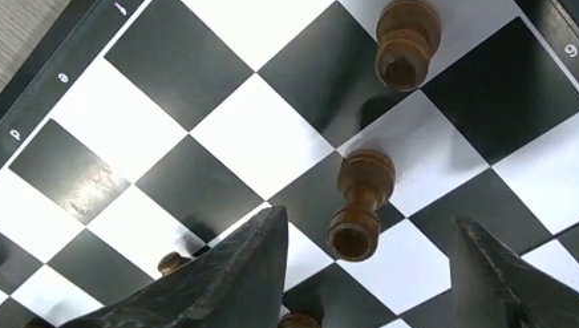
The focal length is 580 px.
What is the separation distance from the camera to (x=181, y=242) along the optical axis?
207 millimetres

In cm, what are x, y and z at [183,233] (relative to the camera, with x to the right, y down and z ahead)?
(-3.5, 2.4, 20.4)

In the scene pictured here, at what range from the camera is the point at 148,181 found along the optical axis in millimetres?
194

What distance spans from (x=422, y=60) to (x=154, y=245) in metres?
0.128

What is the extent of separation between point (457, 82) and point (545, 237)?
59 mm

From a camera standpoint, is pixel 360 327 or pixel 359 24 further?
pixel 360 327

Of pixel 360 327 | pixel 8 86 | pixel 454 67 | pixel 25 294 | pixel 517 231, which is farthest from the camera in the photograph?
pixel 25 294

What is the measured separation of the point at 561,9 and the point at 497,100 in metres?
0.028

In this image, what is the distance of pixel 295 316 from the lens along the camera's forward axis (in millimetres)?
211

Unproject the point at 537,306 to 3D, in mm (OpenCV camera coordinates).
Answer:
(36, 21, 79)

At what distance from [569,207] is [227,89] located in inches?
4.11

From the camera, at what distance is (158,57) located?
166mm

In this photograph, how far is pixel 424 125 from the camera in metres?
0.156

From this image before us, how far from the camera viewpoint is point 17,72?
7.27 inches

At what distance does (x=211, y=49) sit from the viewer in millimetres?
160

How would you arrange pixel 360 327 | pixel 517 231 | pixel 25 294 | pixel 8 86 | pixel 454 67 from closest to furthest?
pixel 454 67 → pixel 517 231 → pixel 8 86 → pixel 360 327 → pixel 25 294

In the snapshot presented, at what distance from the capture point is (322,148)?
169 mm

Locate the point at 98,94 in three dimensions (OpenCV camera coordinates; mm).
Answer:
(-55, -20, 179)

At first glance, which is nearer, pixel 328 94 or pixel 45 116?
pixel 328 94

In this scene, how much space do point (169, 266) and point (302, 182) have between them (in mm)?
55

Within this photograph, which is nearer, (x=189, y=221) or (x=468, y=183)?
(x=468, y=183)

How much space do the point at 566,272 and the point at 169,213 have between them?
0.131 metres

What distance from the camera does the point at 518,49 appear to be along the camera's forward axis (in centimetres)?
13.7
